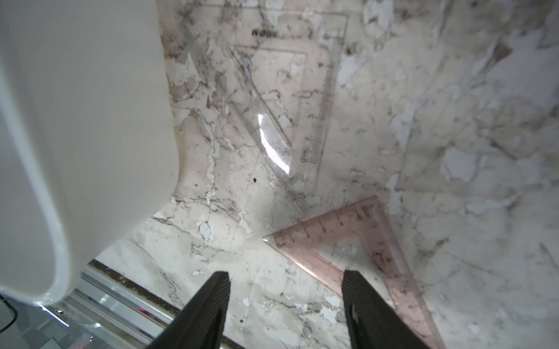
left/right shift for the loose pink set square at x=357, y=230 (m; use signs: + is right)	0.039
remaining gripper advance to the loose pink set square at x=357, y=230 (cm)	1.7
